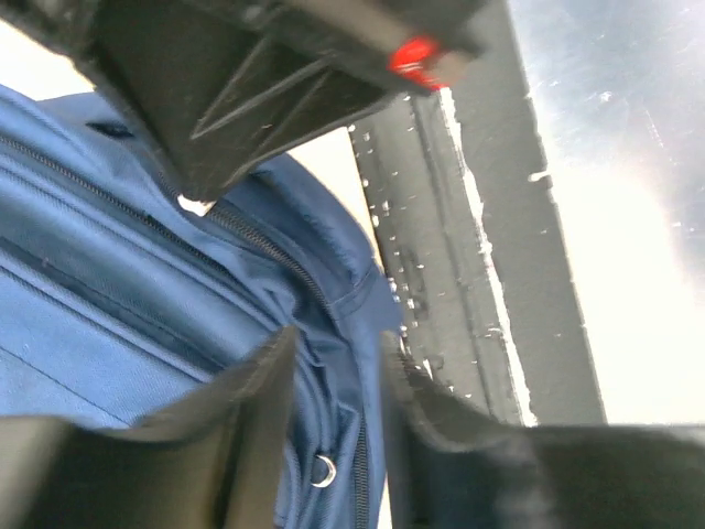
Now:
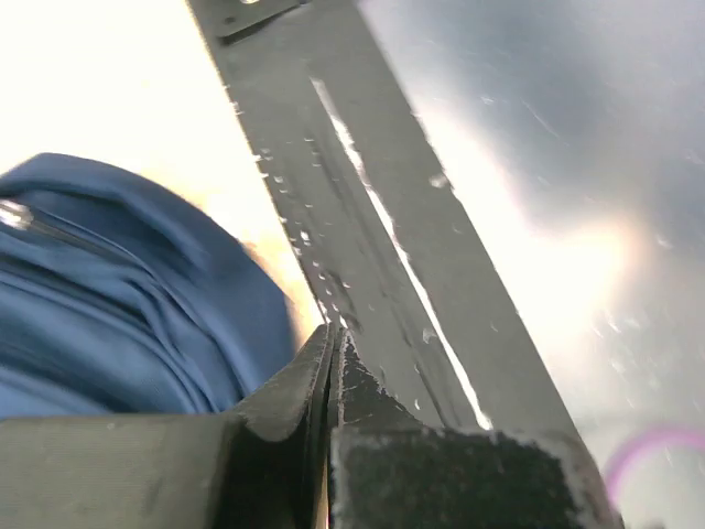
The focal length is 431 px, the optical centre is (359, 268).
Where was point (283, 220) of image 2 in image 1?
[364, 183]
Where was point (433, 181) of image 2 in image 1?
[532, 176]
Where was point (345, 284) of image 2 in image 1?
[420, 265]
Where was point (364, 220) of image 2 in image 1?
[451, 201]
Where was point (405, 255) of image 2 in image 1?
[487, 245]
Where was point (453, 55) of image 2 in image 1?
[581, 34]
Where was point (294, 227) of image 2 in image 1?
[376, 194]
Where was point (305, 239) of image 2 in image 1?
[385, 209]
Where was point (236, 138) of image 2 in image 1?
hidden
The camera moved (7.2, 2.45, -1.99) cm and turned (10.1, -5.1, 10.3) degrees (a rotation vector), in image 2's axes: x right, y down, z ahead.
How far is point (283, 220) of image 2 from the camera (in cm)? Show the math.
Match in image 1: (364, 183)
Lens distortion: small
Corrected for the turn = (364, 183) rotated by (-10.1, 5.1, -10.3) degrees = (394, 257)
Shift in x = 394 - 283 = 111 px
Pixels from centre = 394 - 359 = 35 px
Depth = (focal length × move right - pixels from centre × move ahead) / shift = (431 × 7.2 - 35 × (-1.99)) / 111 = (3103.2 - (-69.65)) / 111 = 3172.85 / 111 = 28.6 cm
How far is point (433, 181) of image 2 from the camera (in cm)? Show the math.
Match in image 1: (532, 176)
Lens distortion: small
Corrected for the turn = (532, 176) rotated by (-10.1, 5.1, -10.3) degrees = (560, 218)
Shift in x = 560 - 433 = 127 px
Pixels from centre = 560 - 359 = 201 px
Depth = (focal length × move right - pixels from centre × move ahead) / shift = (431 × 7.2 - 201 × (-1.99)) / 127 = (3103.2 - (-399.99)) / 127 = 3503.19 / 127 = 27.6 cm
